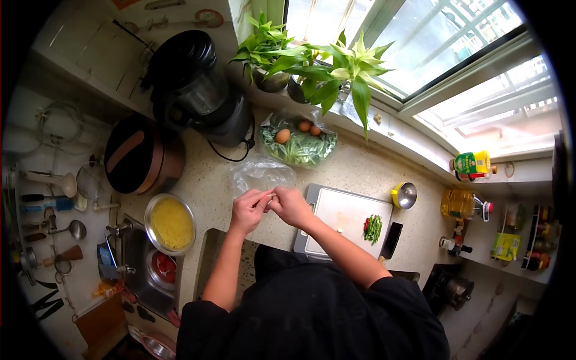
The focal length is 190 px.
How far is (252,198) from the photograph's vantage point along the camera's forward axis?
44.9 centimetres

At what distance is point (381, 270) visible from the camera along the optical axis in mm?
355

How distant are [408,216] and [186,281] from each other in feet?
3.672

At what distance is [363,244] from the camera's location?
723mm

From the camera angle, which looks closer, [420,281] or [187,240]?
[187,240]

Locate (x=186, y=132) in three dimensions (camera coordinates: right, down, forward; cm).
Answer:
(-43.0, -19.3, 72.3)

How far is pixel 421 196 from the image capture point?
0.759m

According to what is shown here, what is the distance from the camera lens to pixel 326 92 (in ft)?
1.099

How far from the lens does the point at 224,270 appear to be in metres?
0.395

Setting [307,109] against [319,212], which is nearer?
[307,109]

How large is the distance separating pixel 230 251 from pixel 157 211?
47.0 centimetres

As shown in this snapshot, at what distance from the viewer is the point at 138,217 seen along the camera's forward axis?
0.691 meters

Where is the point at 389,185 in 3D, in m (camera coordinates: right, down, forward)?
(0.489, 0.043, 0.757)

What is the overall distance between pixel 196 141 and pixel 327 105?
578 mm

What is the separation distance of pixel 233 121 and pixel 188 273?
0.689 metres

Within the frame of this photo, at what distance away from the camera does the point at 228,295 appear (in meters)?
0.378

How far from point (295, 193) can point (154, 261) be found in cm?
99.5

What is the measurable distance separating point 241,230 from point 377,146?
2.041ft

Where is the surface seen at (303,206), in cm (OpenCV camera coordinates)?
(4.8, 7.3, 43.8)

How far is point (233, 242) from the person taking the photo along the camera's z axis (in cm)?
41.8
